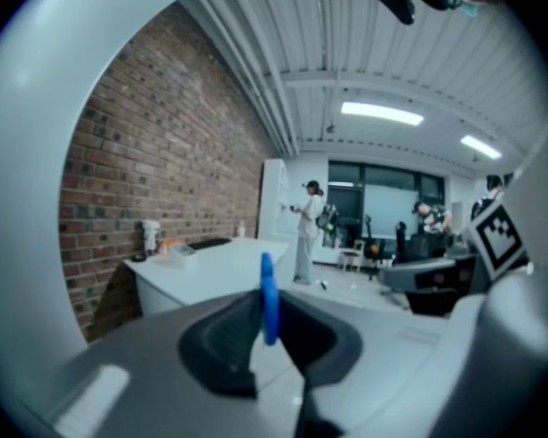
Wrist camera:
Prompt: hey which is further back, the surface at [334, 264] or the scissors at pixel [268, 273]
Response: the surface at [334, 264]

Prompt: What distance is the surface at [310, 167] from the camera at? No need to be exact.
Response: 3.2 meters

Prompt: Which of the surface at [180, 185] and the surface at [395, 206] is at the front, depth-wise?
Response: the surface at [180, 185]

Prompt: What's the depth of the surface at [250, 246] in this frame? No need to be exact.
Response: 1.2 meters

Prompt: Compare the depth of the surface at [361, 112] and the surface at [370, 211]; which is closer to the camera?
Response: the surface at [361, 112]

